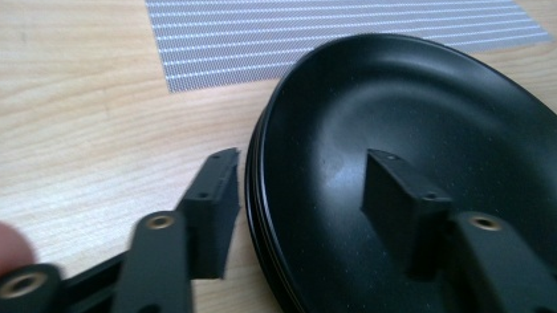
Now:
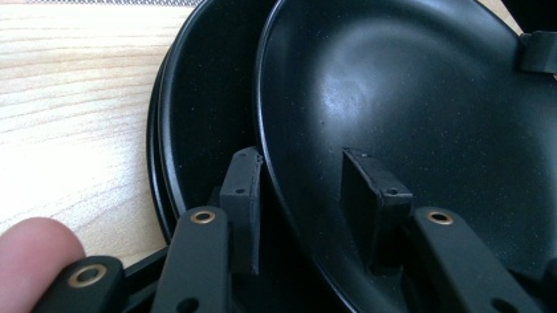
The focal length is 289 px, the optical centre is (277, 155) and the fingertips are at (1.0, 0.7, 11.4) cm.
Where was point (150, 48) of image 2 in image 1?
[243, 115]
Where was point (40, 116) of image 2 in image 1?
[176, 169]
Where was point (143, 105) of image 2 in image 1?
[240, 158]
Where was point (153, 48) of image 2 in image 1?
[245, 115]
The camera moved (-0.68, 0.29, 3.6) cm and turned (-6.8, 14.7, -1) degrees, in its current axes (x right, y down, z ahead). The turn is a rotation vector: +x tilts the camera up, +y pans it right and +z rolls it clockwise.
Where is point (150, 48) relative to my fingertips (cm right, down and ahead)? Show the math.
Match in image 1: (243, 115)
Lens distortion: small
Without the rotation = (243, 115) rotated by (6.8, -14.7, 1) degrees = (163, 74)
Disparity in y = 74 − 48 = 26 px
Pixels from centre = 74 − 155 = -81 px
Depth = (focal length × move down − pixels from centre × move ahead) ÷ disparity = (289 × 0.29 − (-81) × 3.6) ÷ 26 = (83.81 − (-291.6)) ÷ 26 = 375.41 ÷ 26 = 14.4 cm
Right of the camera = (x − centre x) × depth ÷ focal length = (150 − 277) × 14.4 ÷ 289 = -6.3 cm
Down from the camera = (y − centre y) × depth ÷ focal length = (48 − 155) × 14.4 ÷ 289 = -5.3 cm
Offset = (right, down, depth) − fingertips = (-6.3, -5.3, 14.4) − (1.0, 0.7, 11.4) = (-7.3, -6.0, 3.0) cm
Between the fingers? no
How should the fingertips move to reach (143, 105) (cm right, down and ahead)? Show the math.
Match in image 1: (240, 158)
Lens distortion: small
Without the rotation = (240, 158) rotated by (6.8, -14.7, 1) degrees = (160, 121)
Disparity in x = 160 − 143 = 17 px
Pixels from centre = 160 − 277 = -117 px
Depth = (focal length × move right − pixels from centre × move ahead) ÷ disparity = (289 × (-0.68) − (-117) × 3.6) ÷ 17 = (-196.52 − (-421.2)) ÷ 17 = 224.68 ÷ 17 = 13.2 cm
Right of the camera = (x − centre x) × depth ÷ focal length = (143 − 277) × 13.2 ÷ 289 = -6.1 cm
Down from the camera = (y − centre y) × depth ÷ focal length = (105 − 155) × 13.2 ÷ 289 = -2.3 cm
Offset = (right, down, depth) − fingertips = (-6.1, -2.3, 13.2) − (1.0, 0.7, 11.4) = (-7.1, -3.0, 1.8) cm
Between the fingers? no
